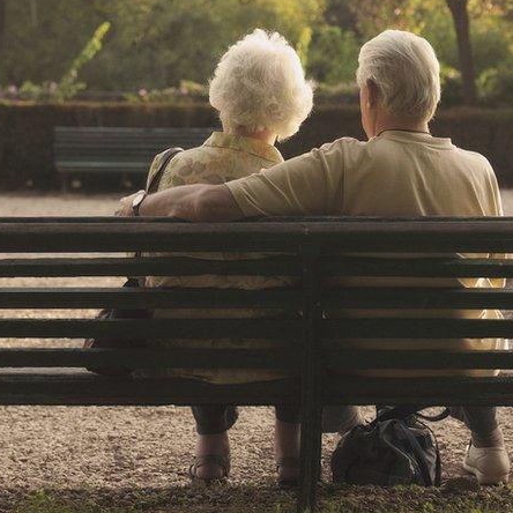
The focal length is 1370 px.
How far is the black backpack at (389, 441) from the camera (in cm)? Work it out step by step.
Opposite edges: (331, 455), (441, 455)
Actual size: about 31.7 cm
Size in the image = 441 - 331 = 110 px
Depth = focal length * actual size / size in the image = 1370 * 31.7 / 110 = 394.8 cm
